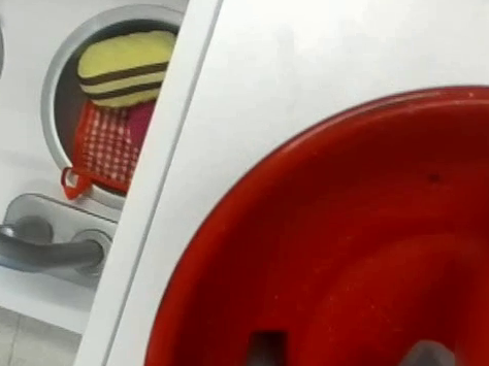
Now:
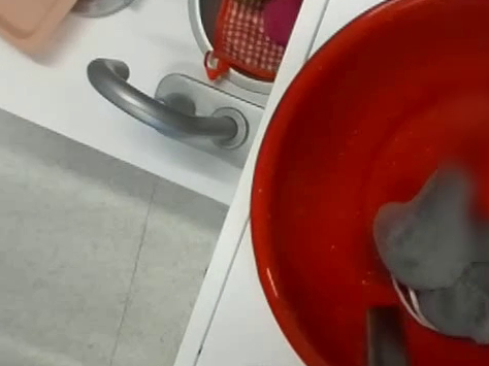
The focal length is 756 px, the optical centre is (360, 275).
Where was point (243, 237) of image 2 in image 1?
out of view
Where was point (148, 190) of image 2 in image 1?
[13, 315]
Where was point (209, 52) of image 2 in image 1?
[68, 168]
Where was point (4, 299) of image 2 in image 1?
out of view
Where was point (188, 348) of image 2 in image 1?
out of view
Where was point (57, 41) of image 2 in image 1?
out of view
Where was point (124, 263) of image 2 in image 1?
out of view
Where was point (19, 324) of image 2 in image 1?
out of view
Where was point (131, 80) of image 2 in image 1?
out of view
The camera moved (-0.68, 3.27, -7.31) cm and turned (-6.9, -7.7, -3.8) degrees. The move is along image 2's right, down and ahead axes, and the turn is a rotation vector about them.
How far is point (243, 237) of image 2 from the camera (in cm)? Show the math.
Same point in image 1: out of view, so can't triangulate
Estimated depth ≈ 32.9 cm
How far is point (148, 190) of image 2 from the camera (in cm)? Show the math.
Same point in image 1: (13, 315)
Lens distortion: small
Corrected for the turn = (13, 315) rotated by (6.9, 7.7, 3.8) degrees = (130, 205)
Disparity in x = 130 - 148 = -18 px
Pixels from centre = 130 - 360 = -230 px
Depth = (focal length * move right - pixels from centre * move ahead) / disparity = (756 * (-0.68) - (-230) * (-7.31)) / (-18) = (-514.08 - 1681.3) / (-18) = -2195.38 / (-18) = 122.0 cm
